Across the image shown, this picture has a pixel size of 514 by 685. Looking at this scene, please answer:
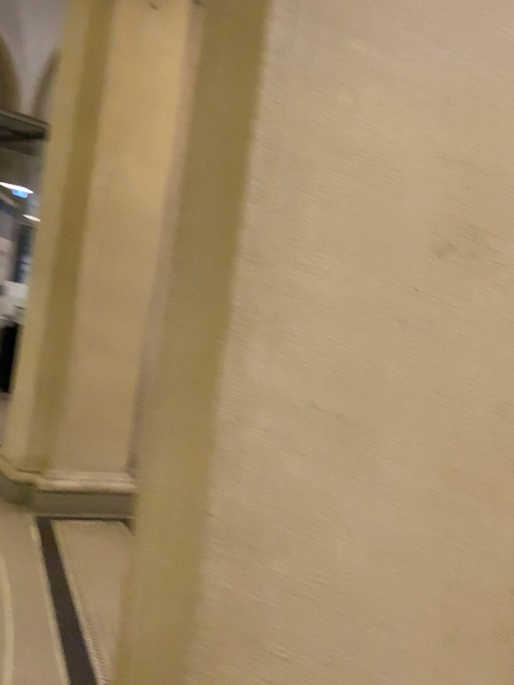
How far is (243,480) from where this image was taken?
1203 mm

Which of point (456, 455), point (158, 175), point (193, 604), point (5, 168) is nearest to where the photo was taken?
point (456, 455)

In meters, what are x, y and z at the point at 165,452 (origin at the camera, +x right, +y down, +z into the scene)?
(-0.17, 0.20, 1.43)

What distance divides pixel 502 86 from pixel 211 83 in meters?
0.55

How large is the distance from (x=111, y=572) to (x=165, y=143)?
3298 millimetres

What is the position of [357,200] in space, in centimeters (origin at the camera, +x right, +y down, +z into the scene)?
(16, -22, 117)

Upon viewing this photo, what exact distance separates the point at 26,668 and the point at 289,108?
2.87 meters

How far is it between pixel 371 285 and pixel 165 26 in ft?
2.35

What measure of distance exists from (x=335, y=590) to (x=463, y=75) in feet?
2.67

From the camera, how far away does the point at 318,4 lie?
3.83 feet

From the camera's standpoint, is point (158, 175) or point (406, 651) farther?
point (158, 175)

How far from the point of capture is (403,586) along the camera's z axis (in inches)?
46.0

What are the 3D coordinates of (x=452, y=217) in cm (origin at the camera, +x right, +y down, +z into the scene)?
(30, -19, 114)

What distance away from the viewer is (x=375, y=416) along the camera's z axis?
3.83ft

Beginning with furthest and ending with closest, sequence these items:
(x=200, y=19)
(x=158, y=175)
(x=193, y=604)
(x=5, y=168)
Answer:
(x=158, y=175) → (x=5, y=168) → (x=200, y=19) → (x=193, y=604)

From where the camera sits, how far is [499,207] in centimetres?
113

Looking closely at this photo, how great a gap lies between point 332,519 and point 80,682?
240cm

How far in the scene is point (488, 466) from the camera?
114 cm

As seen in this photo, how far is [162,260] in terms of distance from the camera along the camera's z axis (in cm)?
146

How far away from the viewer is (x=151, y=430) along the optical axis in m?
1.46

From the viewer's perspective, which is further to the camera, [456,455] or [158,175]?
[158,175]

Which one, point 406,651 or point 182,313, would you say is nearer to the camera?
point 406,651

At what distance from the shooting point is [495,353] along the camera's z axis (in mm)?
1137
